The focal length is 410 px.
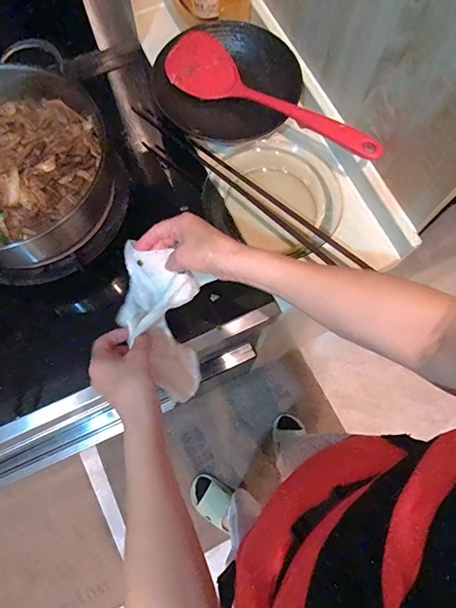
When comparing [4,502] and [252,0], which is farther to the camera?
[4,502]

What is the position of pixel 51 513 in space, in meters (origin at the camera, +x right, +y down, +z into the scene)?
(-0.514, 0.612, 1.185)

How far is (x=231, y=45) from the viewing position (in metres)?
0.647

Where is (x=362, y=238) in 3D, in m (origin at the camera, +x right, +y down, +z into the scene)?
(0.194, -0.094, 0.585)

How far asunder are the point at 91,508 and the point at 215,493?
39.0 cm

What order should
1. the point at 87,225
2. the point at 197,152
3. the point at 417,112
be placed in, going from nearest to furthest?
the point at 417,112 → the point at 87,225 → the point at 197,152

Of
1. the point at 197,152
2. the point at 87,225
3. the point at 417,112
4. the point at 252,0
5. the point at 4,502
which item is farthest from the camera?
the point at 4,502

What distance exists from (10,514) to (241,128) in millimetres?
1196

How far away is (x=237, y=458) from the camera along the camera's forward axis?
1.227m

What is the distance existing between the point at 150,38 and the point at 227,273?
1.783 ft

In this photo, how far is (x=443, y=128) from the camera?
43.7 centimetres

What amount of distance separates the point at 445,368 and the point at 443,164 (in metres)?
0.256

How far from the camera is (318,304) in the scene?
405 millimetres

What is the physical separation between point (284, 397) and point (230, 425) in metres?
0.192

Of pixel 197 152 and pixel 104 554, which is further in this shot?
pixel 104 554

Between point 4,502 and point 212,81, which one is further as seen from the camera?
point 4,502

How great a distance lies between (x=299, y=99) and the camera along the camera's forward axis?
636 mm

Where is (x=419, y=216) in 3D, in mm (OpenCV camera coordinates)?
(251, -115, 531)

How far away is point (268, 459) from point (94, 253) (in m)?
0.921

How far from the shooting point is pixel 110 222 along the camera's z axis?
21.29 inches

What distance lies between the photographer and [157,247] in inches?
19.20

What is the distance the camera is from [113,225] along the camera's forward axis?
544mm

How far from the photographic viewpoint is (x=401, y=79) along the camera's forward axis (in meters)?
0.456
